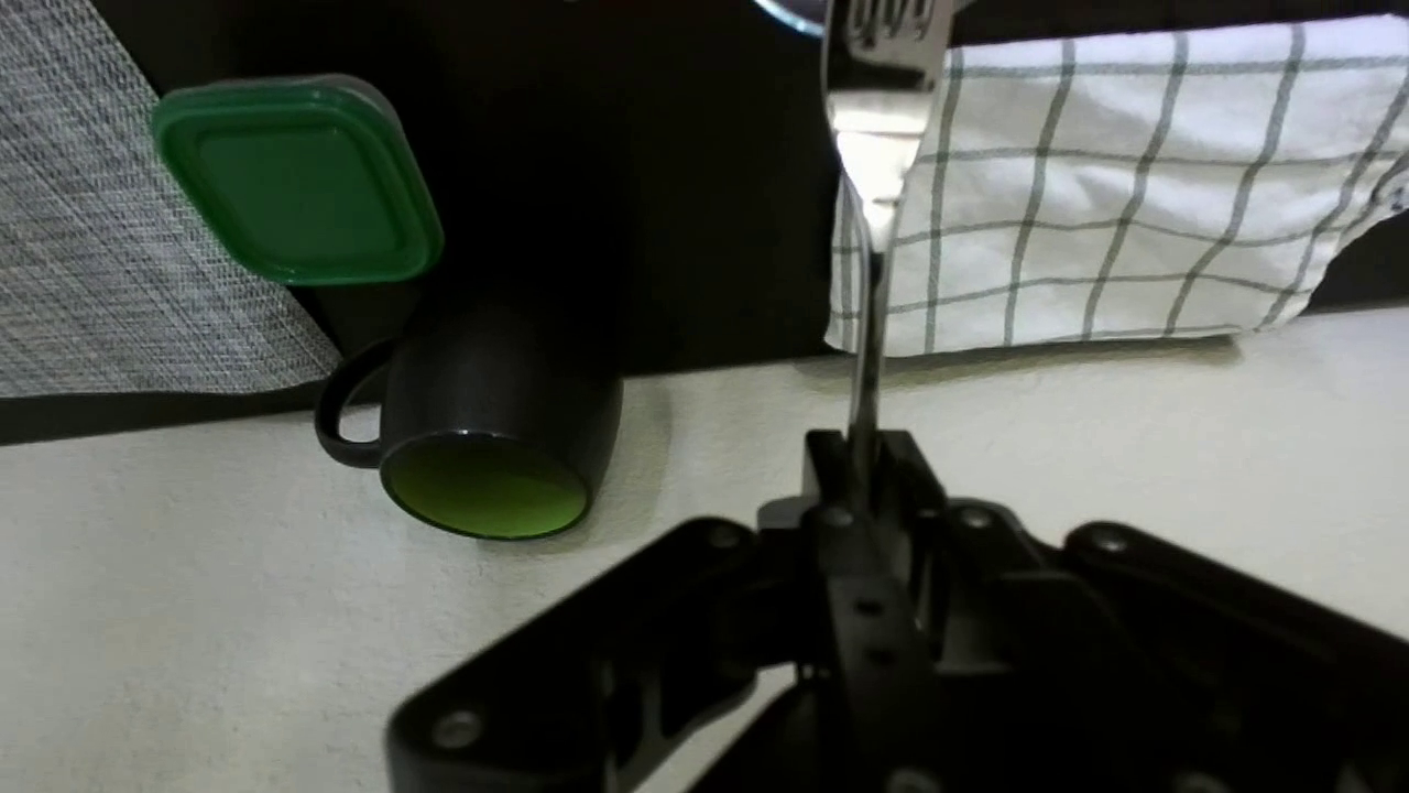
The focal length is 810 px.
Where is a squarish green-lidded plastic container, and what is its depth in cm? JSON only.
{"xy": [297, 187], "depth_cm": 30.7}
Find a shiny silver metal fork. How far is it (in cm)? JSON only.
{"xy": [876, 197], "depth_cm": 16.3}
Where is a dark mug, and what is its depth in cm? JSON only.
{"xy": [497, 386], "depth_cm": 32.0}
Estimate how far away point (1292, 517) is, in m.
0.360
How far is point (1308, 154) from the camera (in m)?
0.300
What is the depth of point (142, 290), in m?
0.394
